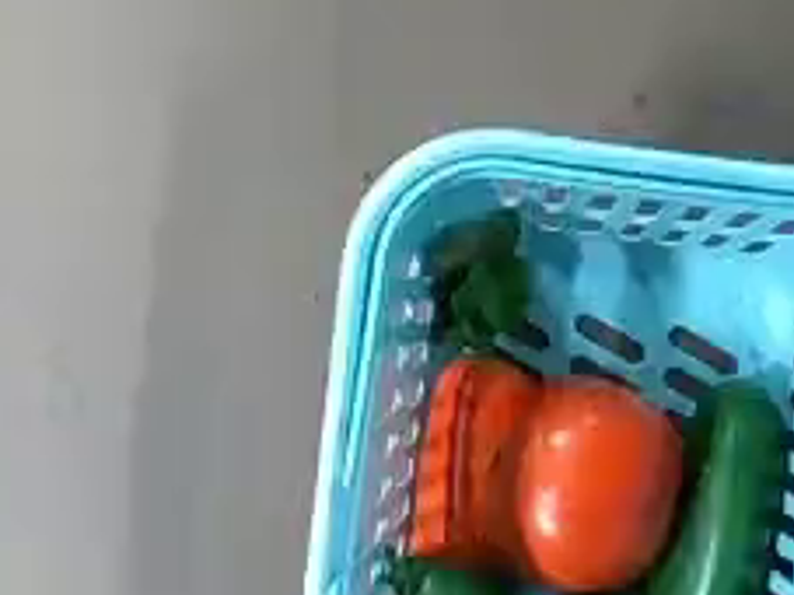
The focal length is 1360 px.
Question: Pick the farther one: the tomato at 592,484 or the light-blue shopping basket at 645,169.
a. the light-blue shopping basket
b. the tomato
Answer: b.

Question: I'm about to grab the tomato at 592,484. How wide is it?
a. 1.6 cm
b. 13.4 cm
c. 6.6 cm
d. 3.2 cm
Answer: c.

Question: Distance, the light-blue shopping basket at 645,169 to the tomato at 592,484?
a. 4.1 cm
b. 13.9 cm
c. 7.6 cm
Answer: b.

